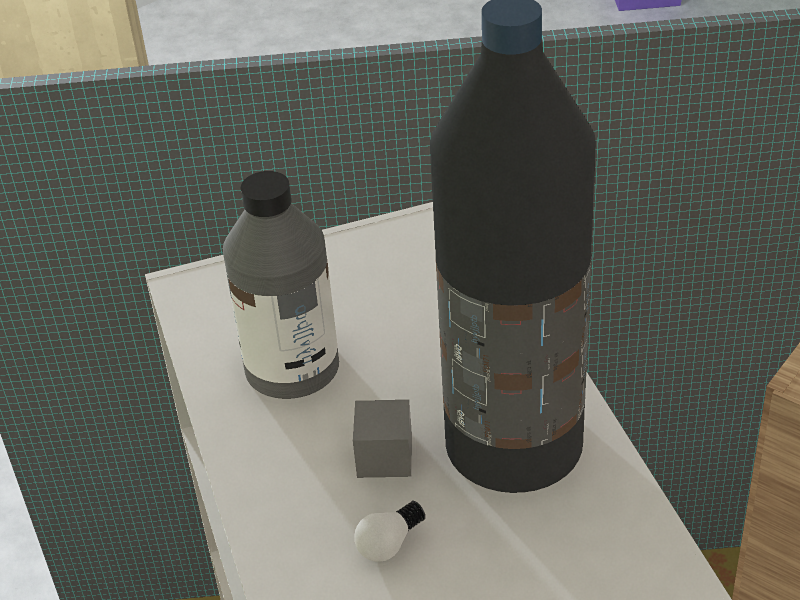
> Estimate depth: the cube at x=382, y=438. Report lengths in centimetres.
86.0
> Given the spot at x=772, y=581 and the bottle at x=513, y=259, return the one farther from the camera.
spot at x=772, y=581
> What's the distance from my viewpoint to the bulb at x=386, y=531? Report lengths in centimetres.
81.6
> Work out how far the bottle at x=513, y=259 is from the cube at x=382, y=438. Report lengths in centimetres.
17.4
